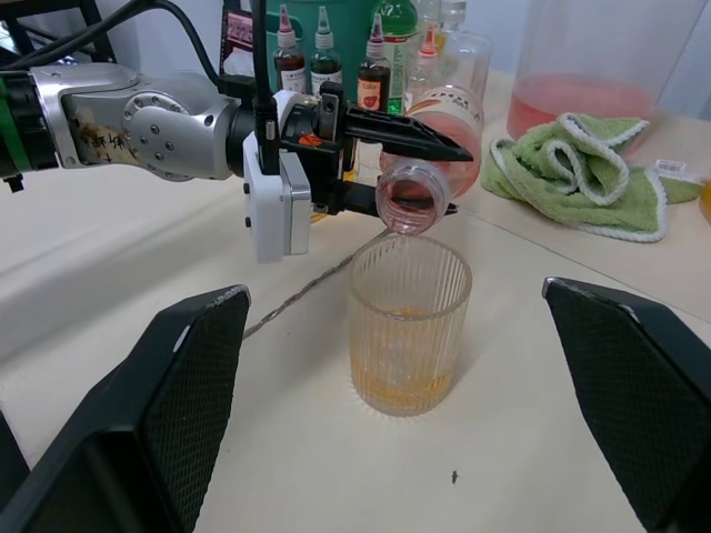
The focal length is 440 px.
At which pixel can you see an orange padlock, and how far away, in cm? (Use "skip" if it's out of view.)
skip

Find a juice bottle. Give the pixel, then the depth in cm. (Use "skip" if it's out of view.)
[443, 120], 28.7 cm

